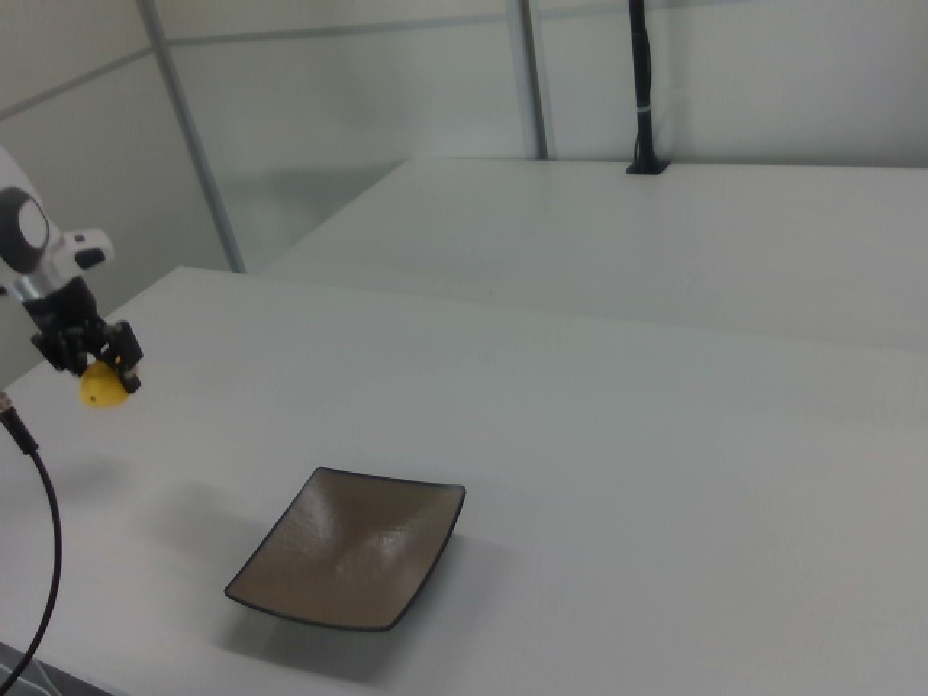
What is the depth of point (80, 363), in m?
1.162
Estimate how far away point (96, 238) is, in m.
1.065
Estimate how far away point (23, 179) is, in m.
1.000
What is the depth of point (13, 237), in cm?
91.5
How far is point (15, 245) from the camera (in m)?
0.916
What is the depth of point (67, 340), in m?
1.110
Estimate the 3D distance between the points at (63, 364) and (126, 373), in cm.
9.4
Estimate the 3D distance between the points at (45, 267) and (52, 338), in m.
0.132
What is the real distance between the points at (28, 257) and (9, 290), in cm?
12.8
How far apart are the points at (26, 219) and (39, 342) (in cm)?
24.6
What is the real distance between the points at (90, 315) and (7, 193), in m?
0.194
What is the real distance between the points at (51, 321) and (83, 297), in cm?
4.6
